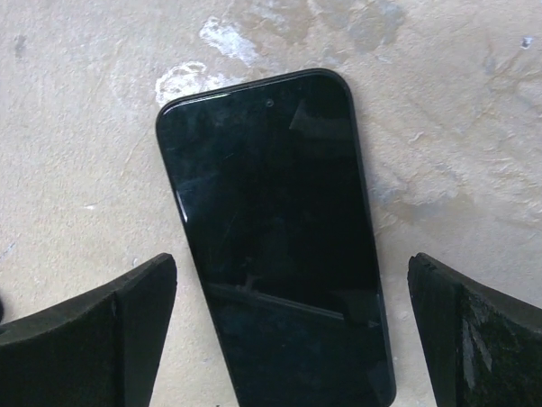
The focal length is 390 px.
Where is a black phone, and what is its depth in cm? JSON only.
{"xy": [258, 138], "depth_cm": 13.8}
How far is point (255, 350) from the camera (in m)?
0.167
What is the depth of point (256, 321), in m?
0.163
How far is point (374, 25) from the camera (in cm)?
13.4
